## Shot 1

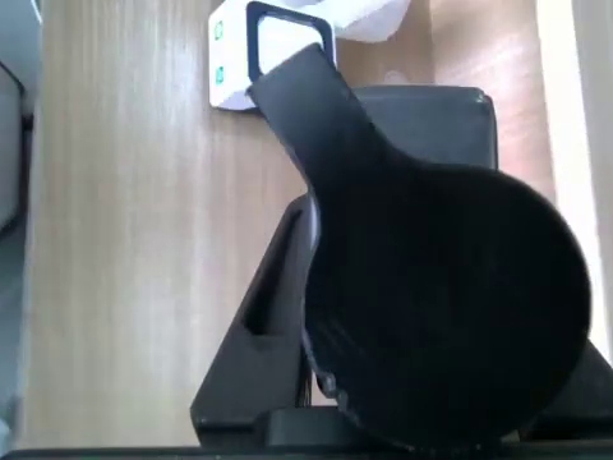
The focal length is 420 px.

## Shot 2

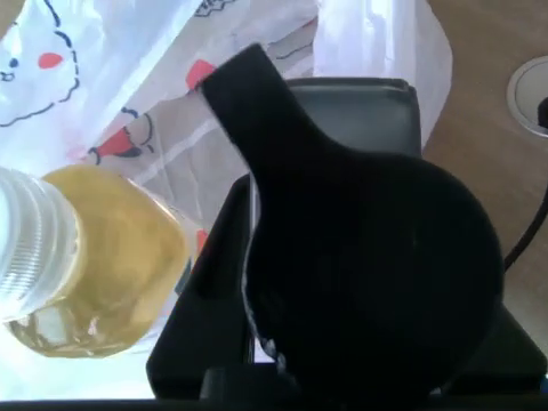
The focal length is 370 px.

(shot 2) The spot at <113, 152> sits 9.4 in from the camera.
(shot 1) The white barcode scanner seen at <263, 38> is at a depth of 14.9 in.
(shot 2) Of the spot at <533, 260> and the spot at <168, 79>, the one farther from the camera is the spot at <168, 79>.
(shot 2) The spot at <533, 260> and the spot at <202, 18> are 9.1 in apart.
